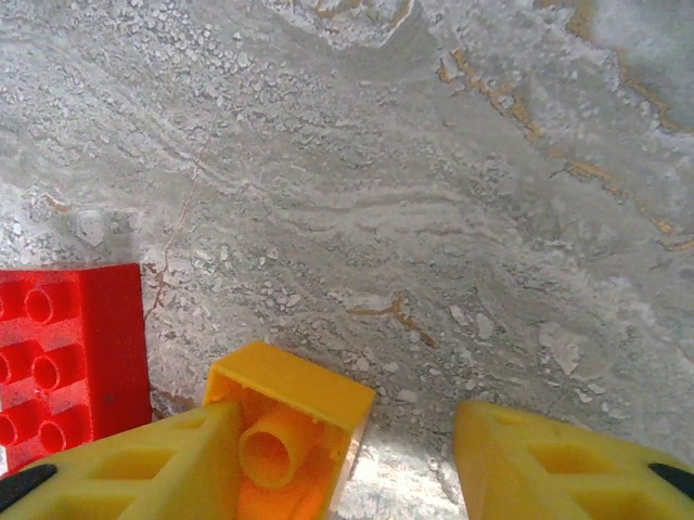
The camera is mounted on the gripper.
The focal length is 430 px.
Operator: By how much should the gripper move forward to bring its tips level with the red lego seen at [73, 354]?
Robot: 0.014 meters.
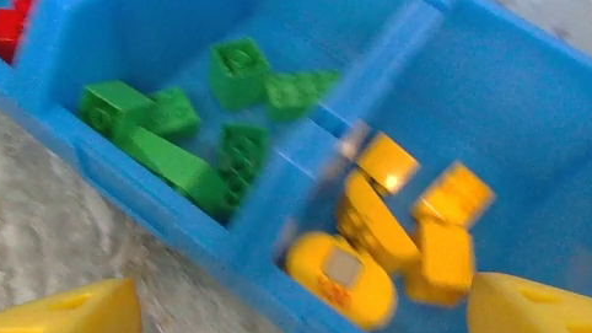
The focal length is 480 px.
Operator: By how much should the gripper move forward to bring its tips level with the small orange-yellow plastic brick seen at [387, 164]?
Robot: 0.221 meters.
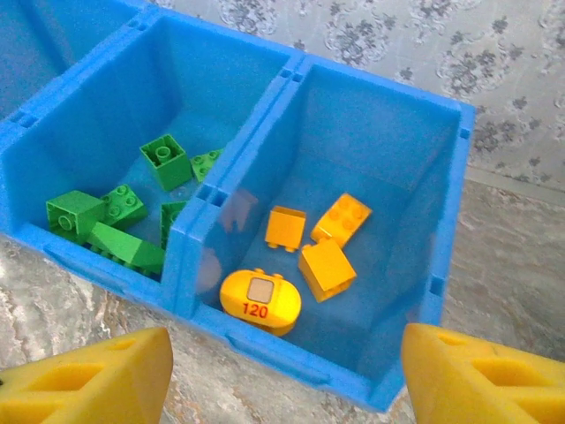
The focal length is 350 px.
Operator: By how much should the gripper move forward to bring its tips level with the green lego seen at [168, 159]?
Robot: 0.246 meters.
